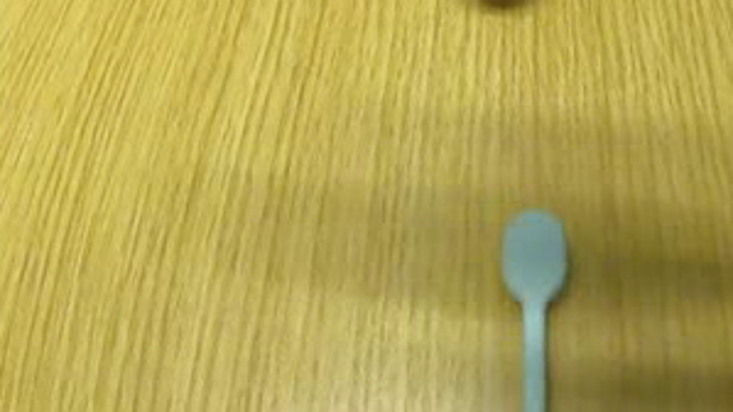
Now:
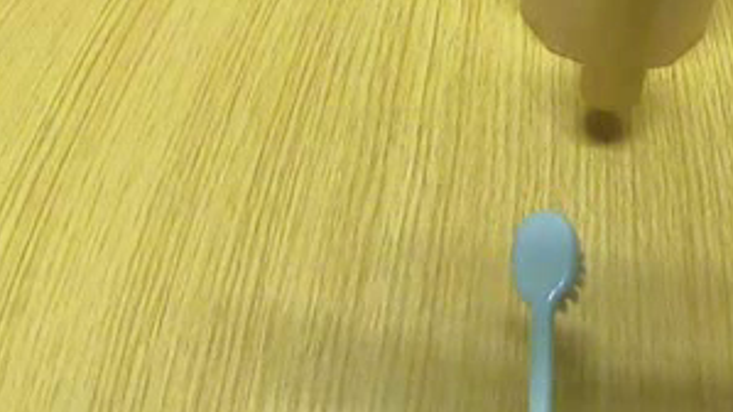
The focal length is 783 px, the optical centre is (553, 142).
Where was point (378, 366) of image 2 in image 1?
[209, 289]
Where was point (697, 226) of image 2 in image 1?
[615, 104]
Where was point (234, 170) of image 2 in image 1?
[65, 66]
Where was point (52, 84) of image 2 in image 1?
out of view
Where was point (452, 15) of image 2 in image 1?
out of view
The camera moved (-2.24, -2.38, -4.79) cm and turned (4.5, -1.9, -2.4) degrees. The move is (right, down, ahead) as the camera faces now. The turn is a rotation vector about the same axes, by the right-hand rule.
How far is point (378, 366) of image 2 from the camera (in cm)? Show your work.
Match in image 1: (209, 289)
Lens distortion: too large to triangulate
Estimated depth ≈ 19.8 cm
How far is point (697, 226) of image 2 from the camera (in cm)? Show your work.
Match in image 1: (615, 104)
Lens distortion: too large to triangulate
Estimated depth ≈ 23.3 cm
